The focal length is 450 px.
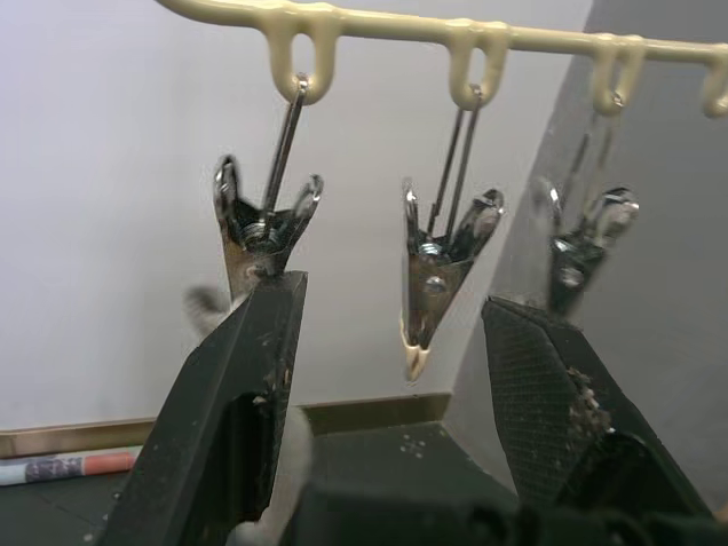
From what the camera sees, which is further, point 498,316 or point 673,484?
point 498,316

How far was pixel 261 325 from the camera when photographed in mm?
74

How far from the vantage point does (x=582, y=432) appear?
0.214 ft

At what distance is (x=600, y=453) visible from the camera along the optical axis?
0.207ft

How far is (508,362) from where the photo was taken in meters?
0.088

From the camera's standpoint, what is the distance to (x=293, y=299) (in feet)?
0.284

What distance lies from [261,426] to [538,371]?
4.7 centimetres

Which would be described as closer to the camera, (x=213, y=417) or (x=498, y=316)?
(x=213, y=417)

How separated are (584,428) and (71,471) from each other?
1.058m

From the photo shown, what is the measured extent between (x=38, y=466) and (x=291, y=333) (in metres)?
1.041

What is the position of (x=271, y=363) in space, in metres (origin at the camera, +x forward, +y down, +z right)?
(0.067, 0.014, -0.014)

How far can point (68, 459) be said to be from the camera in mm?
857

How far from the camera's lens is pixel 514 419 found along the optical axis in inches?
3.22

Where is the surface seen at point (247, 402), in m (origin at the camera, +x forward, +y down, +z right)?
(0.062, 0.018, -0.016)

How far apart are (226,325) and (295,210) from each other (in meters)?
0.059

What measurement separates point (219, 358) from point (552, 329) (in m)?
0.057

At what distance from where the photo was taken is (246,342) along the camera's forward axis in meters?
0.070

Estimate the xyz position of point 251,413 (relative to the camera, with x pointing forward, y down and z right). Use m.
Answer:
(0.063, 0.020, -0.016)

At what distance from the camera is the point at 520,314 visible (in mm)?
89
